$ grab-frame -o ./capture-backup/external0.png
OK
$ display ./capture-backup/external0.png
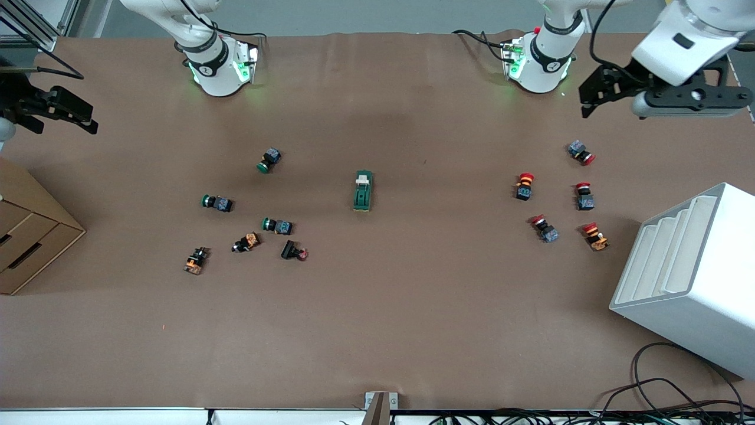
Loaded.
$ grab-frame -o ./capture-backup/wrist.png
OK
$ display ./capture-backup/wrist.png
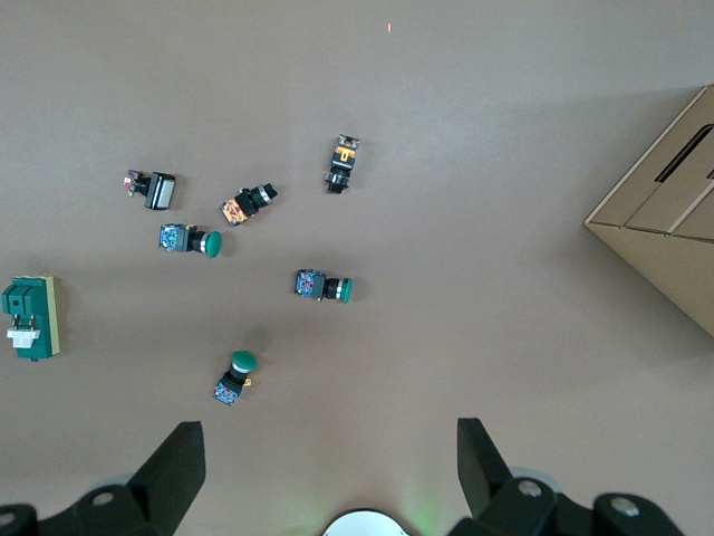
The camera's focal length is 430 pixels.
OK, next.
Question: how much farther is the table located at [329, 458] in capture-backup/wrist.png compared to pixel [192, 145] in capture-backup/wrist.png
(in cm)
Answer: by 9.6cm

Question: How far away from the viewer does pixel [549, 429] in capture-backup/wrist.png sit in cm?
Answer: Depth: 68.8cm.

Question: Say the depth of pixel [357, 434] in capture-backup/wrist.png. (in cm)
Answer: 69.0cm from the camera.

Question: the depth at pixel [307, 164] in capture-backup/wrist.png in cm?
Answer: It's roughly 60.7cm from the lens.

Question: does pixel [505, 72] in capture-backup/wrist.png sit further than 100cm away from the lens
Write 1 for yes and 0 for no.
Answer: 0

